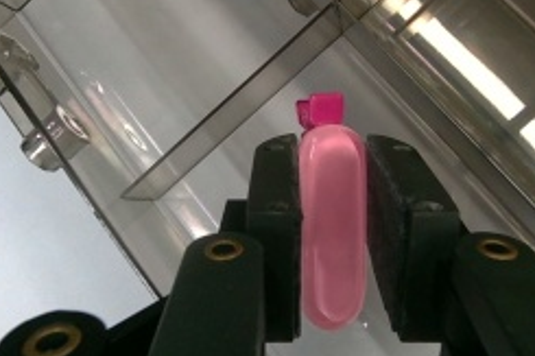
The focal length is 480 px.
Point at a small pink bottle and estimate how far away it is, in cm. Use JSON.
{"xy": [330, 149], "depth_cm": 9.3}
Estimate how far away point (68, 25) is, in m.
0.172
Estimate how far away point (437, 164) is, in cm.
14.4
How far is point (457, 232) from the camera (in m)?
0.075
